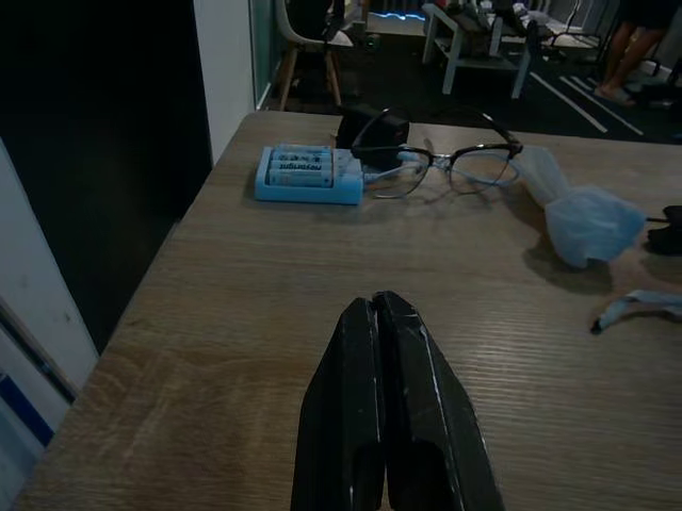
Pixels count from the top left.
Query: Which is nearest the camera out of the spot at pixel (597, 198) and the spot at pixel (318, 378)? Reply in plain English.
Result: The spot at pixel (318, 378) is nearer.
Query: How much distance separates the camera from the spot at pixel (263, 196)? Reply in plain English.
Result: The depth is 335 millimetres.
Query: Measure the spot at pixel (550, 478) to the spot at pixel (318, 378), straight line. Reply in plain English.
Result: About 148 millimetres, straight-line.
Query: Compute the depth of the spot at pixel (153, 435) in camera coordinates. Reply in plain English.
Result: Around 186 millimetres.
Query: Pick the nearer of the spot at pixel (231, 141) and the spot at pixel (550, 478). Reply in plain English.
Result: The spot at pixel (550, 478), by the look of it.
